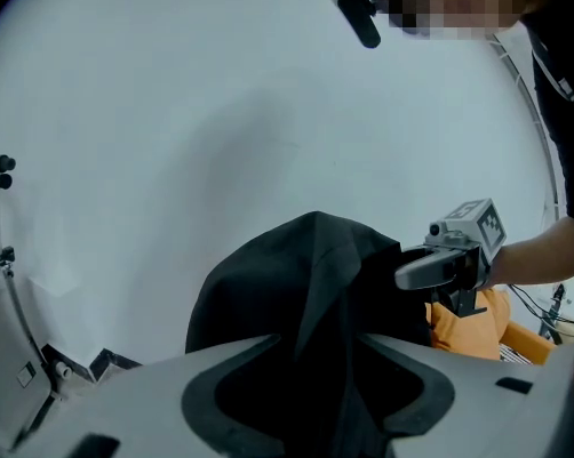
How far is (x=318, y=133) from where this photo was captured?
0.457 metres

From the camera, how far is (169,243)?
0.441 meters

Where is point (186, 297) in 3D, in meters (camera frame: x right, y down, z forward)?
(-0.301, 0.193, 0.461)

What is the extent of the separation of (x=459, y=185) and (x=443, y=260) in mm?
774

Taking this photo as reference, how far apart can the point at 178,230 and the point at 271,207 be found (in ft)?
0.846

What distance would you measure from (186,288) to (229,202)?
10.77 inches

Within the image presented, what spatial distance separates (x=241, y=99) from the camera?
416 mm

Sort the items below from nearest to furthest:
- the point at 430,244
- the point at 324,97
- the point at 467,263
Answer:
the point at 467,263 → the point at 430,244 → the point at 324,97

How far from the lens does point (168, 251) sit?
1.453ft

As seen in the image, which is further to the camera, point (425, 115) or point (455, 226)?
point (425, 115)

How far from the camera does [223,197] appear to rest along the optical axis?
0.449 meters

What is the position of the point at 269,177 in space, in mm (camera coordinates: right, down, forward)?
(-48, -137, 459)

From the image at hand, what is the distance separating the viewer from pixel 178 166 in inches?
16.53

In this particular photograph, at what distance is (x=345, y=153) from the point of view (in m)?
0.476

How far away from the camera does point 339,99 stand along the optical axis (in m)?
0.447

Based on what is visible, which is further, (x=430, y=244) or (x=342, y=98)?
(x=342, y=98)

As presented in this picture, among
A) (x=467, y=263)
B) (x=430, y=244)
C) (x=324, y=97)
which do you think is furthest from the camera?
(x=324, y=97)

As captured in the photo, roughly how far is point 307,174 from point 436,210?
0.557 metres

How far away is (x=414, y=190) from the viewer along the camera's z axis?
1.721 ft

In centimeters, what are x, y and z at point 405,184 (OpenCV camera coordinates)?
(40.9, -17.0, 51.7)

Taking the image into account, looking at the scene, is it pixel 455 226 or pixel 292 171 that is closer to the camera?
pixel 455 226

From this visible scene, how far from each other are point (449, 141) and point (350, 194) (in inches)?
22.94

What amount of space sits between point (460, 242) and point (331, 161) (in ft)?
1.292
